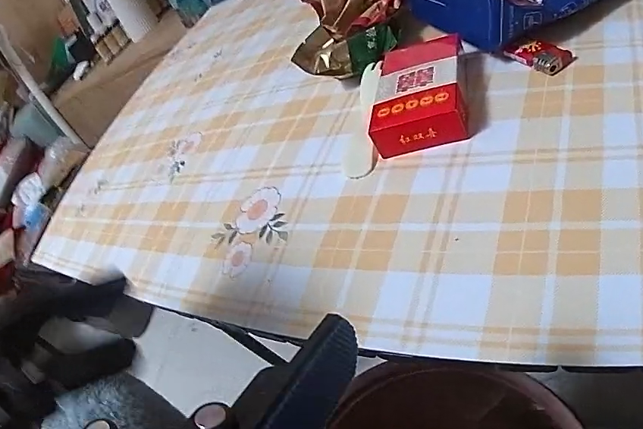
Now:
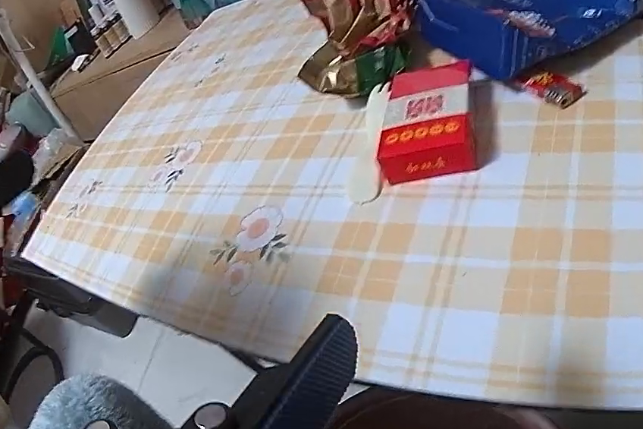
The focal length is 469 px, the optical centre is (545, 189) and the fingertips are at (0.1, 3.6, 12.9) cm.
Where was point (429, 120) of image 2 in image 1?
[419, 92]
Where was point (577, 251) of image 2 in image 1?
[568, 212]
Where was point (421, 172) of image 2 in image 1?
[414, 144]
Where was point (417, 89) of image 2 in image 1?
[408, 64]
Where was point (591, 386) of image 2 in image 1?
[583, 343]
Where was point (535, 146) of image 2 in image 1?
[525, 112]
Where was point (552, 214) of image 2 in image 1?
[542, 177]
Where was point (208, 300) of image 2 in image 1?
[211, 283]
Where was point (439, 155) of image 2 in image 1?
[430, 125]
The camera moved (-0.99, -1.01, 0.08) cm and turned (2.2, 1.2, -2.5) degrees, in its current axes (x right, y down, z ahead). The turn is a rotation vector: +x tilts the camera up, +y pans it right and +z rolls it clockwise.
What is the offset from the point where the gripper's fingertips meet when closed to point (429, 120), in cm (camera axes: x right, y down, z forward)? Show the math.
In image 1: (419, 92)
Lens distortion: small
With the camera's turn undone = (419, 92) rotated by (-2.2, -1.2, 2.5) degrees = (413, 105)
Shift in x = 413 - 429 = -16 px
Pixels from centre = 413 - 545 = -132 px
Depth = (focal length * move right - pixels from centre * move ahead) / shift = (469 * (-0.99) - (-132) * 0.08) / (-16) = (-464.31 - (-10.56)) / (-16) = -453.75 / (-16) = 28.4 cm
Right of the camera ≈ -7.2 cm
Down from the camera ≈ -4.3 cm
From the fingertips = (right, down, depth) - fingertips = (-7.2, -4.3, 28.4) - (0.1, 3.6, 12.9) = (-7.3, -7.9, 15.5) cm
Would closing now pinch that exact spot? no
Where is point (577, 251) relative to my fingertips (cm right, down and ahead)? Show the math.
In image 1: (568, 212)
Lens distortion: small
With the camera's turn undone = (568, 212) rotated by (-2.2, -1.2, 2.5) degrees = (557, 231)
Shift in x = 557 - 577 = -20 px
Pixels from centre = 557 - 545 = 12 px
Depth = (focal length * move right - pixels from centre * move ahead) / shift = (469 * (-0.99) - 12 * 0.08) / (-20) = (-464.31 - 0.96) / (-20) = -465.27 / (-20) = 23.3 cm
Right of the camera = (x - centre x) * depth / focal length = (577 - 545) * 23.3 / 469 = 1.6 cm
Down from the camera = (y - centre y) * depth / focal length = (251 - 189) * 23.3 / 469 = 3.1 cm
From the fingertips = (right, down, depth) - fingertips = (1.6, 3.1, 23.3) - (0.1, 3.6, 12.9) = (1.5, -0.5, 10.4) cm
Would closing now pinch that exact spot? no
